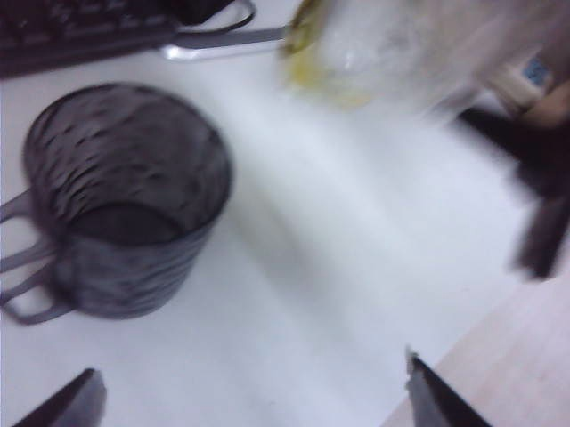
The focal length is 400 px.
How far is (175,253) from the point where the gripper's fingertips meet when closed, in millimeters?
82

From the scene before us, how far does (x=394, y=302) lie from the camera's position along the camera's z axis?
294 millimetres

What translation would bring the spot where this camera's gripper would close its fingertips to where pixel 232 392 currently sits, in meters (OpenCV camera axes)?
(-0.024, 0.060, 0.128)

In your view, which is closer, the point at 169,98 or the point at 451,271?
the point at 169,98

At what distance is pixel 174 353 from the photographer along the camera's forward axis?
22.1cm

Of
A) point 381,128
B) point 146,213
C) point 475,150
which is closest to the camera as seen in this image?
point 146,213

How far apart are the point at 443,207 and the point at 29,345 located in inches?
12.64

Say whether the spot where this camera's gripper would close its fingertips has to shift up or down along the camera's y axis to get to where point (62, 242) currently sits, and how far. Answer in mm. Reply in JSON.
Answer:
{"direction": "up", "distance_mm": 28}

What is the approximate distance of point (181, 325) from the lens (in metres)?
0.230

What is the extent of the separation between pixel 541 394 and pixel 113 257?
381 mm

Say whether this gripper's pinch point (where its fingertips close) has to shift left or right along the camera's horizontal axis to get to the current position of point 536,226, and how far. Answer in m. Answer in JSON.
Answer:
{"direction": "right", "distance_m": 0.117}

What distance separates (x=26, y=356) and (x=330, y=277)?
180 mm

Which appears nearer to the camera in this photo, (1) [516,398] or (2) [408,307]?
(2) [408,307]

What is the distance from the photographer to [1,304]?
0.651ft

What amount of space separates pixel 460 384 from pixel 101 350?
0.272 m

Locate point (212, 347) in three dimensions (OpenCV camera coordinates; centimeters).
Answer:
(-4.6, 7.6, 23.1)

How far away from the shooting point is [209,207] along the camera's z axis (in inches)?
7.84

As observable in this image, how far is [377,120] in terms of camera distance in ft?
1.278

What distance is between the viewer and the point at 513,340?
1.234ft

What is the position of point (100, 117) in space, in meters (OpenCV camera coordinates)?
(-0.089, -0.045, 0.189)

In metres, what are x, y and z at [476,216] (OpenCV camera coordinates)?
(0.170, 0.002, 0.375)

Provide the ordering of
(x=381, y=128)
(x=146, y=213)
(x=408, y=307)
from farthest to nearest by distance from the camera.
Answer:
1. (x=381, y=128)
2. (x=408, y=307)
3. (x=146, y=213)

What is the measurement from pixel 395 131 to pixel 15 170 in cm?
31.0

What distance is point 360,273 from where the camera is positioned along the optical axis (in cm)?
29.6

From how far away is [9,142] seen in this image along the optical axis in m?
0.242
